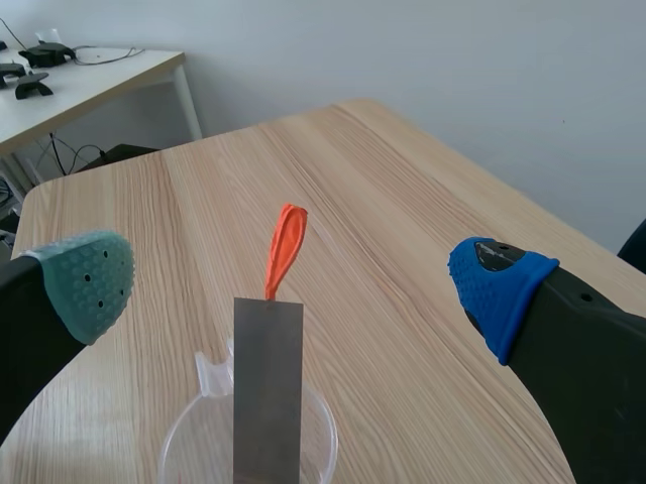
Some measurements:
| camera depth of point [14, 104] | 92.5 centimetres |
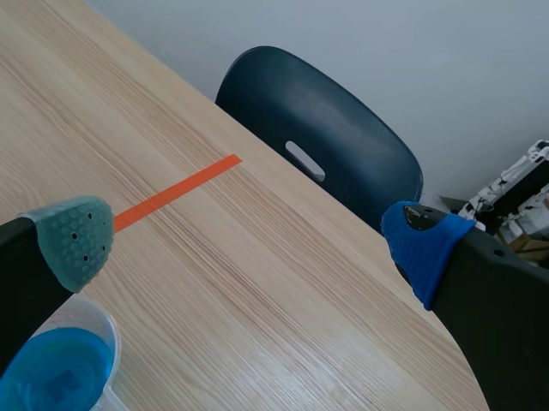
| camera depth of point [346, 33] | 106.8 centimetres |
